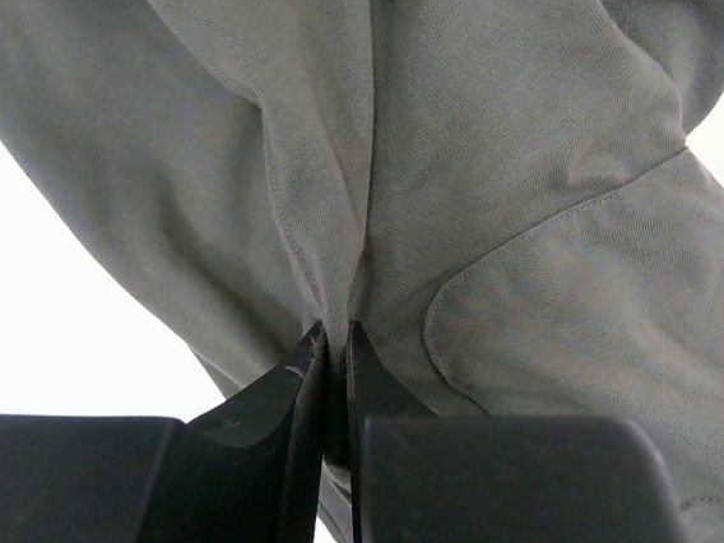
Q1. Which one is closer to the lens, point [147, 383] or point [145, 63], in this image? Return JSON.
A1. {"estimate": "point [145, 63]"}

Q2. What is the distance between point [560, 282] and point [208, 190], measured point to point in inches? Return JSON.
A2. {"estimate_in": 4.6}

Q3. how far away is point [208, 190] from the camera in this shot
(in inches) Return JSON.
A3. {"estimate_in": 6.5}

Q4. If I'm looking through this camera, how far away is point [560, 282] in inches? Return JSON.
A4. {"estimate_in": 5.9}

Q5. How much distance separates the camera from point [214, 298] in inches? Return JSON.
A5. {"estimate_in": 6.4}

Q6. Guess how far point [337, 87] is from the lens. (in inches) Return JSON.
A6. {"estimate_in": 5.6}

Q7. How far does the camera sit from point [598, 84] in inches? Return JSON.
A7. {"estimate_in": 5.6}

